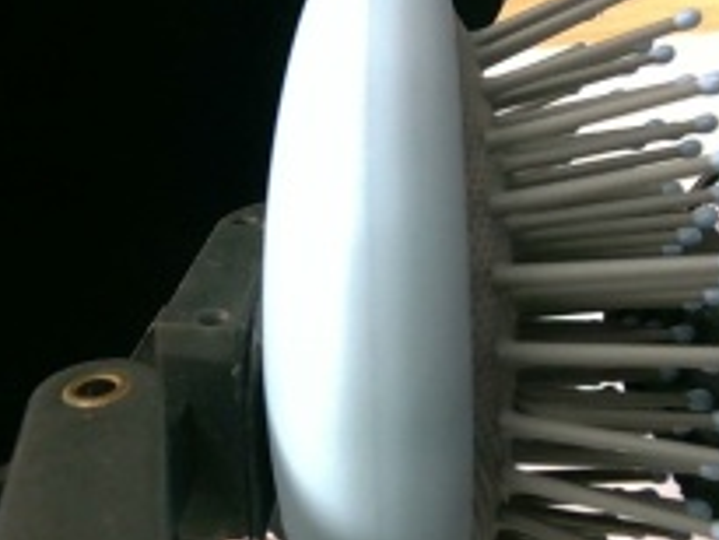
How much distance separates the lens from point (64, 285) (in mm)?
1186

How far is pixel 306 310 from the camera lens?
66mm

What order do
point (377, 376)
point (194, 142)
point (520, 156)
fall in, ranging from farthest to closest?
point (194, 142)
point (520, 156)
point (377, 376)

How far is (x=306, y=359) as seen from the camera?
6.6cm

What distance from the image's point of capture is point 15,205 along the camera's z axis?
1114 millimetres

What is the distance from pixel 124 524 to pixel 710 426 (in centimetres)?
5.6

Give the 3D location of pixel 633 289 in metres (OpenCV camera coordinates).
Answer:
(0.028, 0.002, 0.077)

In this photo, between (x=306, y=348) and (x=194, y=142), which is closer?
(x=306, y=348)

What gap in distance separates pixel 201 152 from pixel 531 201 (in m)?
1.22

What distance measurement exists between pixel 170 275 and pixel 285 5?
0.49m

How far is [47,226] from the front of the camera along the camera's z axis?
3.765 feet

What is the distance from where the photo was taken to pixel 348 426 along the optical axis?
6.5 cm

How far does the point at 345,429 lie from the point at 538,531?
0.099 ft

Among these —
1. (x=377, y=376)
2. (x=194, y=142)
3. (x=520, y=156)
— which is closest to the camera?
(x=377, y=376)

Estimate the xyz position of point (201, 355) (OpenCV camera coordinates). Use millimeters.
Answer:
(-15, 8, 77)

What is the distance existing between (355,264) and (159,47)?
47.14 inches

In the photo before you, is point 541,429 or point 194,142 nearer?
point 541,429

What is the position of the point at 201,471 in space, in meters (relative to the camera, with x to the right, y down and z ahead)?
(-0.016, 0.020, 0.080)

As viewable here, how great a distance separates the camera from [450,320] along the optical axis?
6.7 centimetres

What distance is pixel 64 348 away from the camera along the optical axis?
120.9cm

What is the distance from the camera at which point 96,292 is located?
1.22m

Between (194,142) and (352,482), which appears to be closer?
(352,482)

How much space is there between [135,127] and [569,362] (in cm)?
118.4
